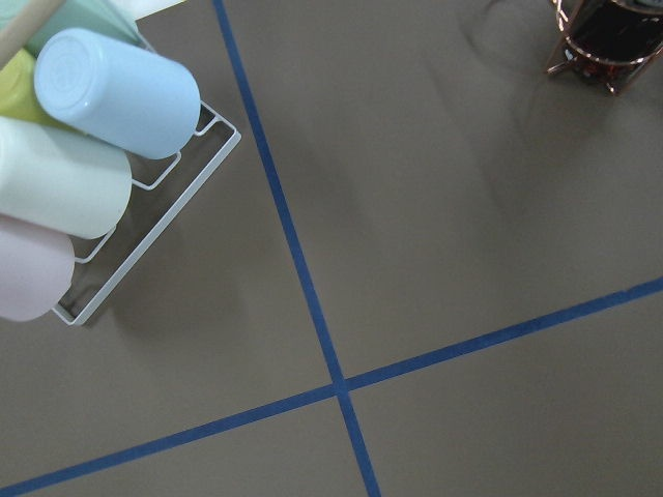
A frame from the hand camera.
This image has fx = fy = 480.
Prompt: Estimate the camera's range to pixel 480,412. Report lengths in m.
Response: 0.368

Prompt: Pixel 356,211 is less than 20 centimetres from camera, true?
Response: No

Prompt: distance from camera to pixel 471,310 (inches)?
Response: 15.0

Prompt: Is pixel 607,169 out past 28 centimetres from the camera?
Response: Yes

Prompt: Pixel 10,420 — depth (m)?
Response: 0.417

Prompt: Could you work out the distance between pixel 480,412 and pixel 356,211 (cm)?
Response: 18.6

